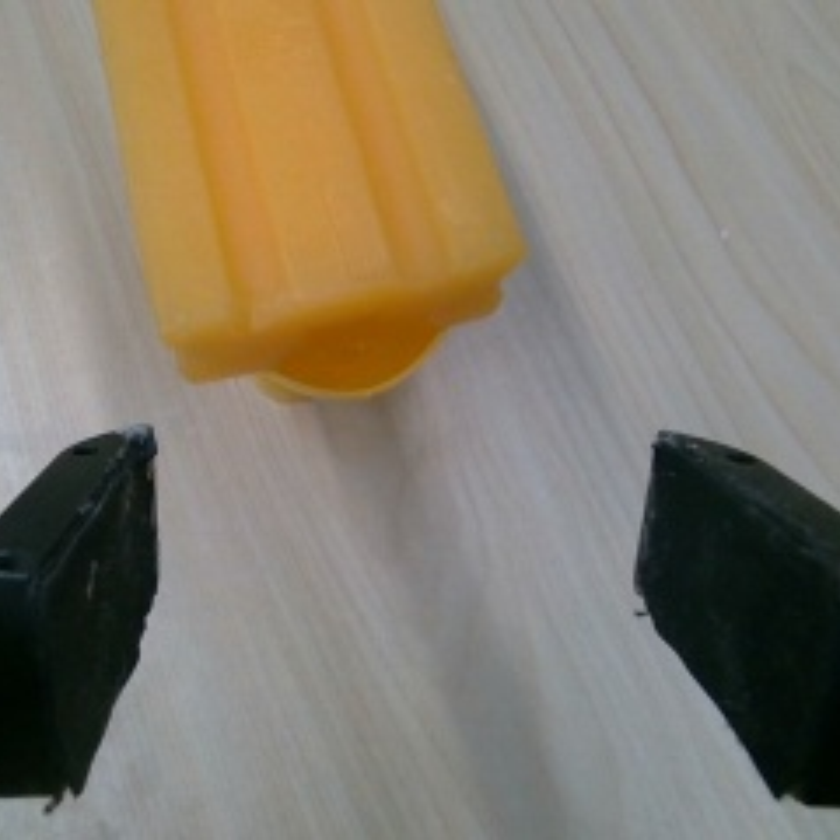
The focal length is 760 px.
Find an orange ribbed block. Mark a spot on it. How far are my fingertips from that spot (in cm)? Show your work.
Where the fingertips would meet: pixel (384, 463), depth ≈ 11.2 cm
Orange ribbed block: pixel (327, 232), depth ≈ 14.3 cm
Ahead = object depth − fingertip depth = 14.3 − 11.2 = 3.1 cm
Right of the fingertips ≈ -0.8 cm
Down from the fingertips ≈ -4.2 cm
Distance = √(ahead² + right² + down²) = √(3.1² + (-0.8)² + (-4.2)²) = 5.3 cm
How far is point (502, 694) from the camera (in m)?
0.20
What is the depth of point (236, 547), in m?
0.21
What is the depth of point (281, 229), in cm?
14.3
